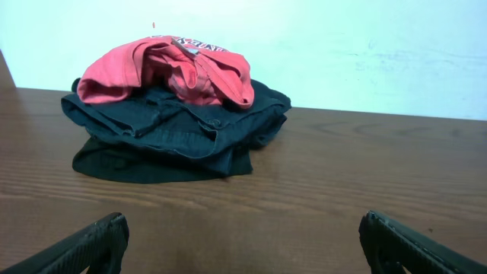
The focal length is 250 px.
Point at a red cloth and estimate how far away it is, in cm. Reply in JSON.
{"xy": [203, 71], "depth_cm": 31.5}
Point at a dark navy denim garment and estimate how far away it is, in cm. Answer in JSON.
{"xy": [166, 125], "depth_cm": 31.1}
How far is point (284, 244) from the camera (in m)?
0.284
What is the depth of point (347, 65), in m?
0.578
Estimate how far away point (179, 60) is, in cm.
31.3
